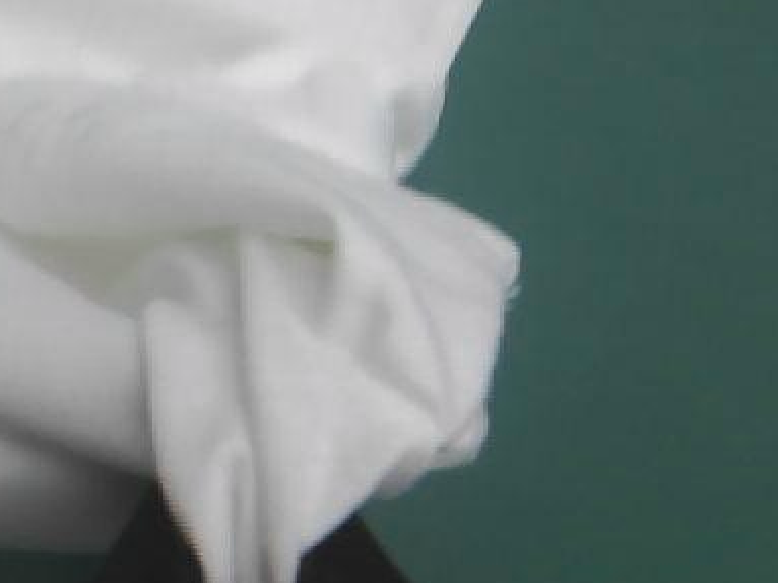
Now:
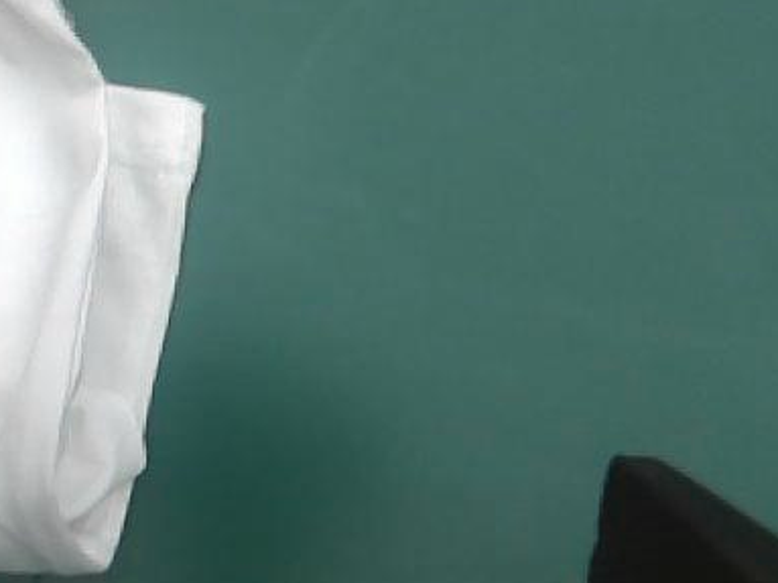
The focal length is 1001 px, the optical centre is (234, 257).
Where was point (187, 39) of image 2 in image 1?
out of view
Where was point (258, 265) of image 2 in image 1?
[562, 18]
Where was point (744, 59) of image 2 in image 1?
out of view
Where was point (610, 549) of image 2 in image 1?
on the gripper
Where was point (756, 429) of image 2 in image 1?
out of view
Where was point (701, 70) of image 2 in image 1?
out of view
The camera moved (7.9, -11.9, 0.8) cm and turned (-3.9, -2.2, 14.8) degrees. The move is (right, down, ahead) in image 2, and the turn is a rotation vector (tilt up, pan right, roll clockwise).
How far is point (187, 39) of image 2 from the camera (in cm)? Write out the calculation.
In image 1: out of view, so can't triangulate
Depth by eye ≈ 29.1 cm
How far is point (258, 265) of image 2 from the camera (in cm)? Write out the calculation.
In image 1: (562, 18)
Lens distortion: small
With the camera's turn undone = (562, 18) rotated by (3.9, 2.2, -14.8) degrees = (529, -142)
Parallax in y = -142 - 265 = -407 px
Pixels from centre = -142 - 257 = -399 px
Depth = (focal length · move down - pixels from centre · move ahead) / parallax = (1001 · (-11.9) - (-399) · 0.8) / (-407) = (-11911.9 - (-319.2)) / (-407) = -11592.7 / (-407) = 28.5 cm
